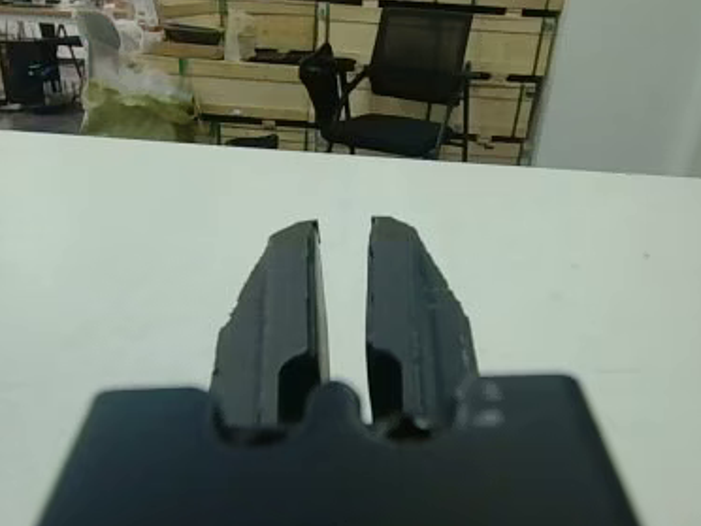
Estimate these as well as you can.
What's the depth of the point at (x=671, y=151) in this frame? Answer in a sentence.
I'd estimate 2.5 m.
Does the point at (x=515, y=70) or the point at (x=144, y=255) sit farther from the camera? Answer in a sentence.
The point at (x=515, y=70) is the farther one.
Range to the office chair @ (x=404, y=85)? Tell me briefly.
Close to 2.5 m.
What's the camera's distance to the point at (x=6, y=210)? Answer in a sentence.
I'd say 0.4 m.
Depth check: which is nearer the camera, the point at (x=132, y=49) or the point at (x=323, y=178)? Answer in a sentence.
The point at (x=323, y=178) is closest.
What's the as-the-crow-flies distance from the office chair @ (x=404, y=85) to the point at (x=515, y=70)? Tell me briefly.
approx 0.6 m
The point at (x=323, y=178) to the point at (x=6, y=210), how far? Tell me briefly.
Just about 0.3 m.
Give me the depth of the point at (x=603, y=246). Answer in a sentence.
The depth is 0.4 m.
